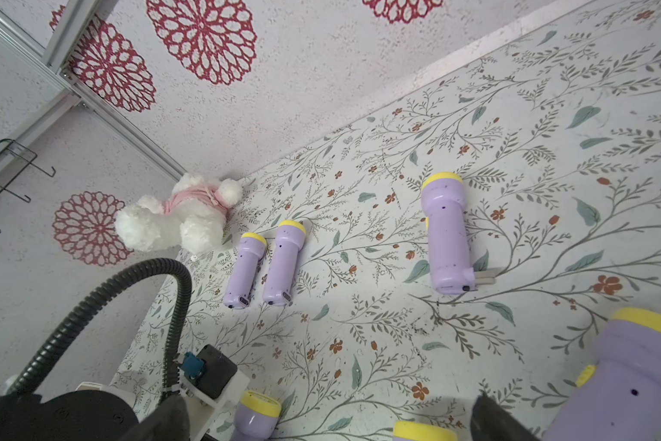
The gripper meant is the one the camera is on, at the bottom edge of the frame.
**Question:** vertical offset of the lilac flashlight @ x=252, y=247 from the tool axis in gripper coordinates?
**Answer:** In gripper coordinates, the vertical correction needed to align with the lilac flashlight @ x=252, y=247 is 5.1 inches down.

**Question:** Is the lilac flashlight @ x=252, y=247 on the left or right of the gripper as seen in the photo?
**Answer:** Left, that's it.

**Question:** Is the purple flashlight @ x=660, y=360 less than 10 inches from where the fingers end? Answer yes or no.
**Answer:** Yes

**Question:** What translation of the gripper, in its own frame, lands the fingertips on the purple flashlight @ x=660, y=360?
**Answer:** The gripper should go 6.9 inches to the right, 1.2 inches down and 2.1 inches forward.

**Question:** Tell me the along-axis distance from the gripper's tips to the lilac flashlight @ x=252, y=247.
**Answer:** 15.0 inches ahead.

